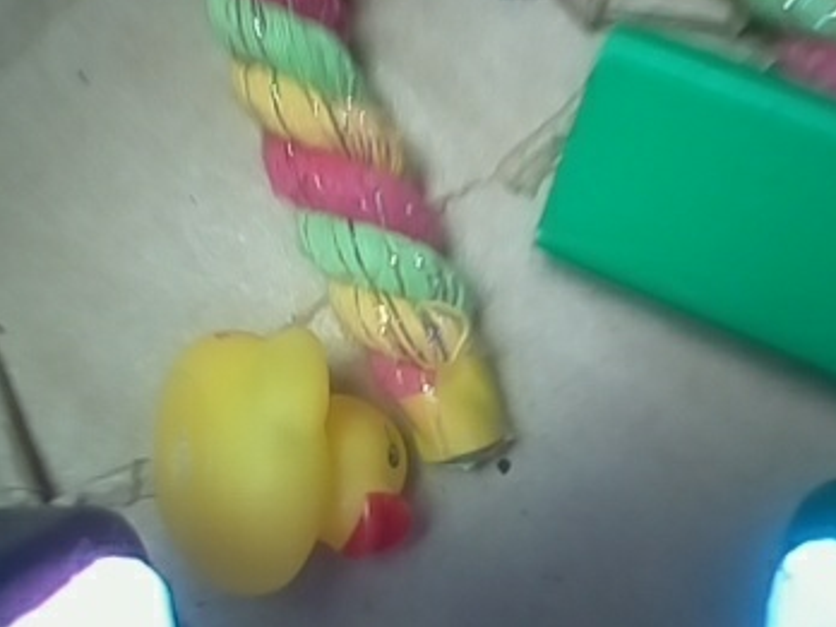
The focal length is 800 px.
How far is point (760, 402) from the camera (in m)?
0.107
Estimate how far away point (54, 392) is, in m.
0.116
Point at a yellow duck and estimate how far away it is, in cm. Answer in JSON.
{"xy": [275, 464], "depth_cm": 9.2}
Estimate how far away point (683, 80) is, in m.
0.090
